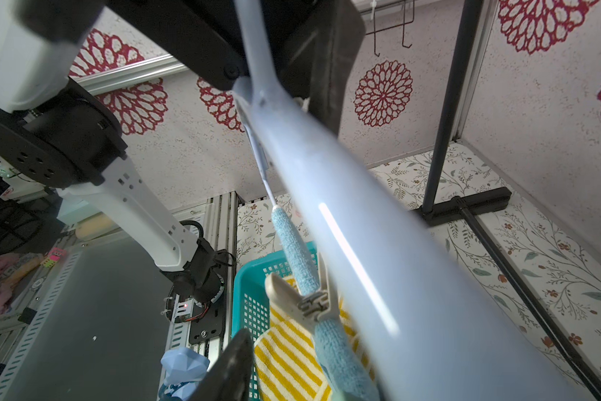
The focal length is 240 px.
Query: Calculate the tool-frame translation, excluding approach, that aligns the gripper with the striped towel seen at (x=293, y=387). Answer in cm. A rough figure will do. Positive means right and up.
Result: (-3, -30)
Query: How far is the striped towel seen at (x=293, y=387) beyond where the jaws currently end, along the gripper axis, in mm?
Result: 146
